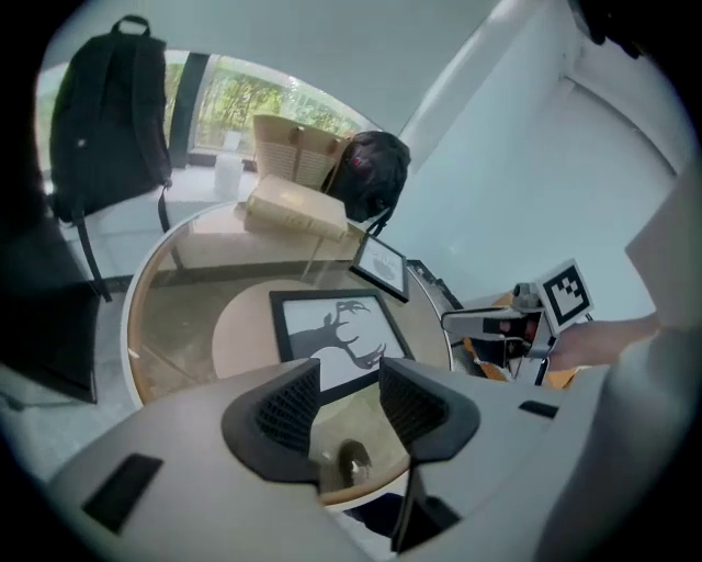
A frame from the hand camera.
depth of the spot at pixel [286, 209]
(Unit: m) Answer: 0.325 metres from the camera.
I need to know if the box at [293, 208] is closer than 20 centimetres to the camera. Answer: no
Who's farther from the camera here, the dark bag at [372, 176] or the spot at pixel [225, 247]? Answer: The dark bag at [372, 176] is the more distant one.
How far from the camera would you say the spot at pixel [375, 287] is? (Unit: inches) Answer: I'd estimate 14.3 inches.
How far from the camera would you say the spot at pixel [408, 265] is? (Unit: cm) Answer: 170.7 centimetres, roughly.
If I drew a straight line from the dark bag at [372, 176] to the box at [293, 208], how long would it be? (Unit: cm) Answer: I'd say 35.0 centimetres.
